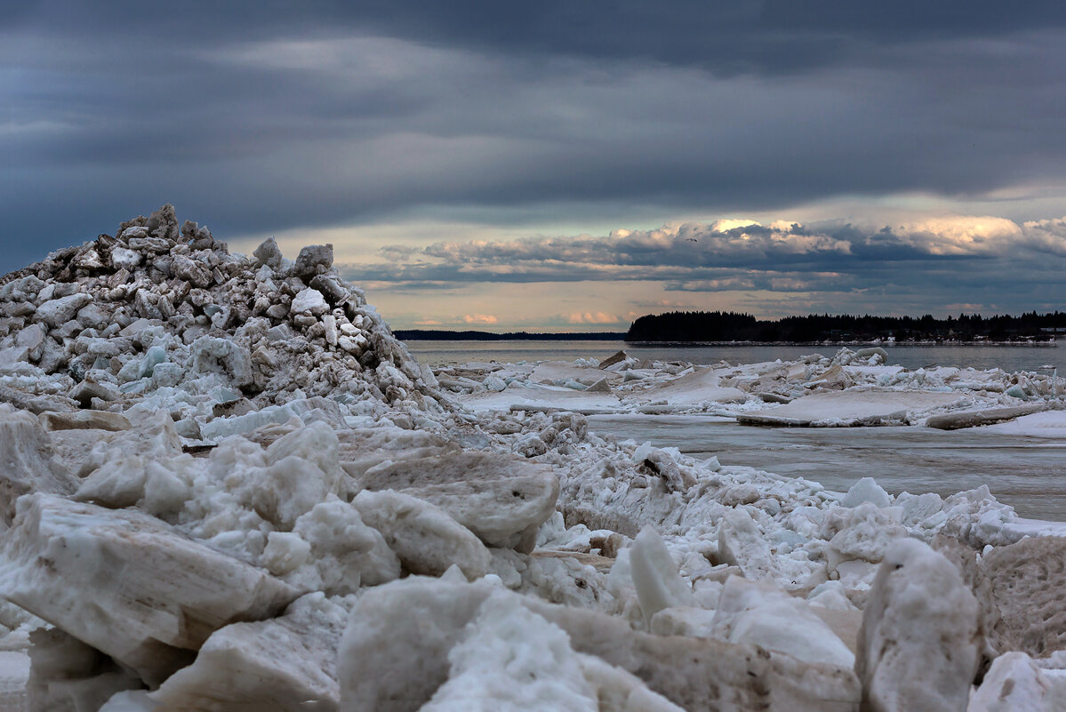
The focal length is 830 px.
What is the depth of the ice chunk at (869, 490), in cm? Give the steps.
Opposite edges: (842, 499), (892, 499)
Real size ≈ 28.6 cm
Apparent size = 892 − 842 = 50 px
Depth = focal length × real size ÷ apparent size = 830 × 28.6 ÷ 50 = 474.8 cm
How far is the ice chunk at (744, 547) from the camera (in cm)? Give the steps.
Opposite edges: (727, 510), (764, 578)
Real size ≈ 34.0 cm
Apparent size = √((764 − 727)² + (578 − 510)²) = 77 px
Depth = focal length × real size ÷ apparent size = 830 × 34.0 ÷ 77 = 366.5 cm
